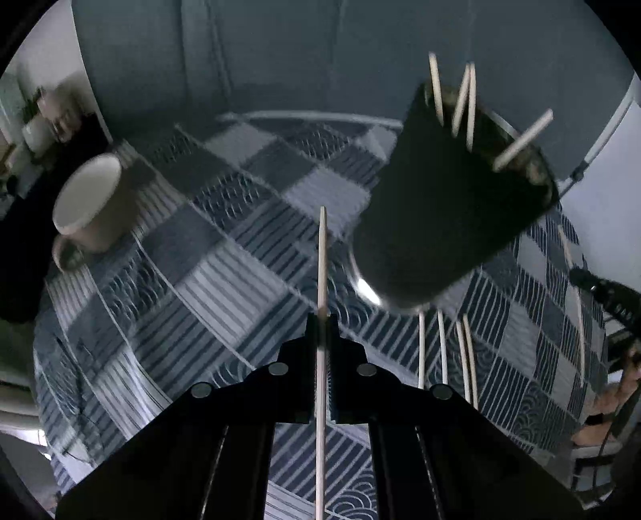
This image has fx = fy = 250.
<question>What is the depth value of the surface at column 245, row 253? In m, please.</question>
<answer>0.225</answer>
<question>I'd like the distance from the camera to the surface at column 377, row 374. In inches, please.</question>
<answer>2.9</answer>
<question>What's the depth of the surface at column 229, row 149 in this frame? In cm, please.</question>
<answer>28.9</answer>
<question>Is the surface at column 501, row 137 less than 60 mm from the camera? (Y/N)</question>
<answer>N</answer>
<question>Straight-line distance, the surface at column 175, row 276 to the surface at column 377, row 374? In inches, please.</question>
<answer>8.0</answer>
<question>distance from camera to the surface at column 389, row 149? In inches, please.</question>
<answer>12.9</answer>
